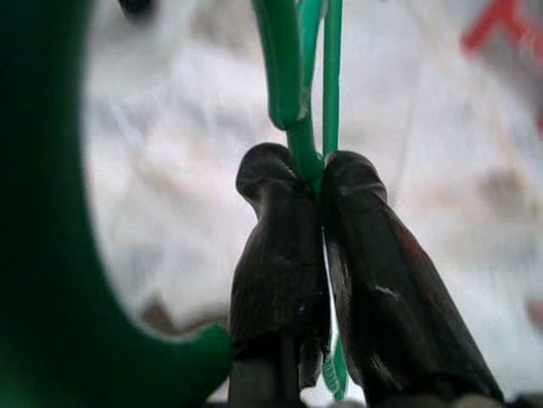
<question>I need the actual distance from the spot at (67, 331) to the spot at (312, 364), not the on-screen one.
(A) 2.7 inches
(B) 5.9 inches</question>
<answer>A</answer>
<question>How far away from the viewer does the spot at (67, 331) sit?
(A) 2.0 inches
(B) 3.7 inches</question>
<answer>B</answer>
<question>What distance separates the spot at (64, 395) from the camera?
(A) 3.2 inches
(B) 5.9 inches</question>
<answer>A</answer>
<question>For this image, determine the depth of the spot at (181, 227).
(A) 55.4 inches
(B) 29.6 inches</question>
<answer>B</answer>
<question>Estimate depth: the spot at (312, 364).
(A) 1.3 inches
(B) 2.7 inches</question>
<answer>B</answer>
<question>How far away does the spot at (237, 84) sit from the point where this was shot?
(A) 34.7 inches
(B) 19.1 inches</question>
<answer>A</answer>
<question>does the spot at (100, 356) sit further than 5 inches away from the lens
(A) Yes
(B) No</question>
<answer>B</answer>
